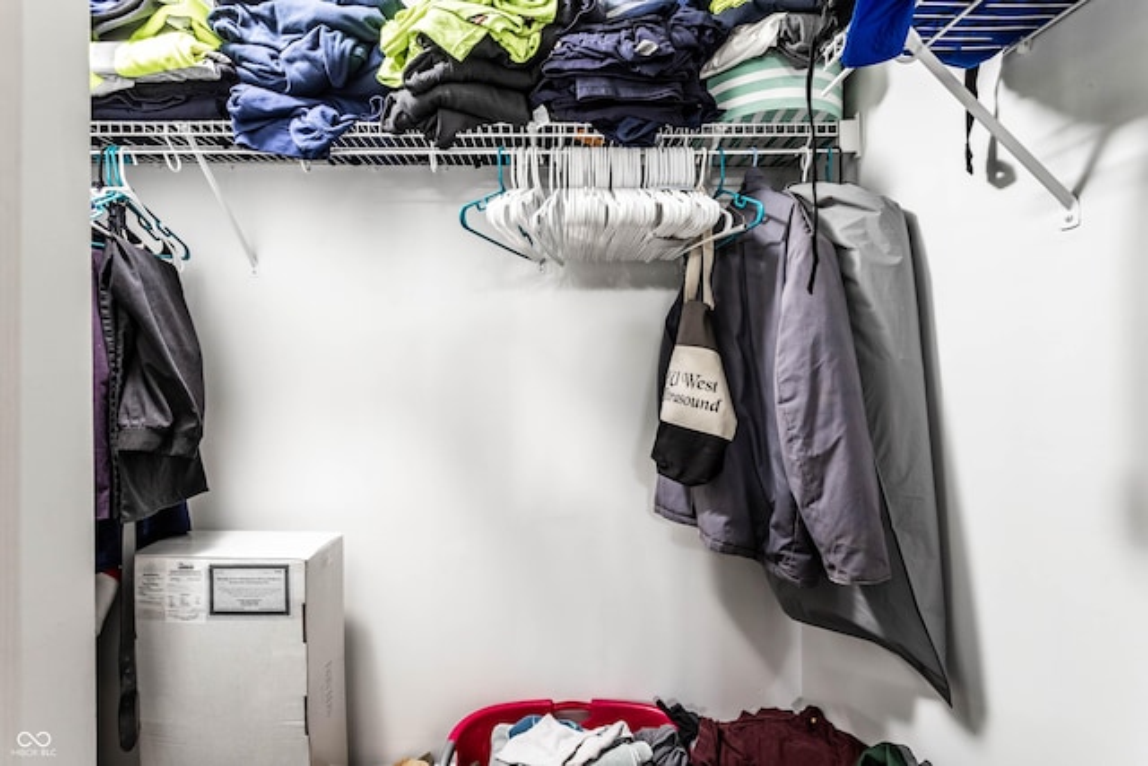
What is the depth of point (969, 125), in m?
0.946
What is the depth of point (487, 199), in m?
1.521
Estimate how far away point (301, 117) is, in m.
1.301
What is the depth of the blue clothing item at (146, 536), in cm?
145.9
